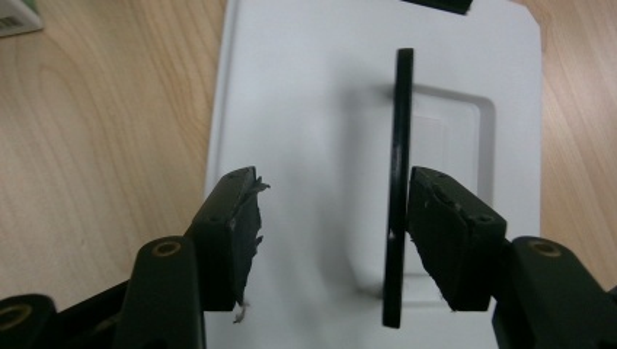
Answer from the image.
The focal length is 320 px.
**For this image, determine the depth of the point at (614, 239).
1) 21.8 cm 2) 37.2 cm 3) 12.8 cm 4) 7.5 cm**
1

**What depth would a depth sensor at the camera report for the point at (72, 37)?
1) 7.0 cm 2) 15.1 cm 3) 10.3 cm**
2

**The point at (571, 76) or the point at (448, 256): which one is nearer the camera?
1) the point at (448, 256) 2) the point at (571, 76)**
1

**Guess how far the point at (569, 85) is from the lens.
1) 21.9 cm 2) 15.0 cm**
1

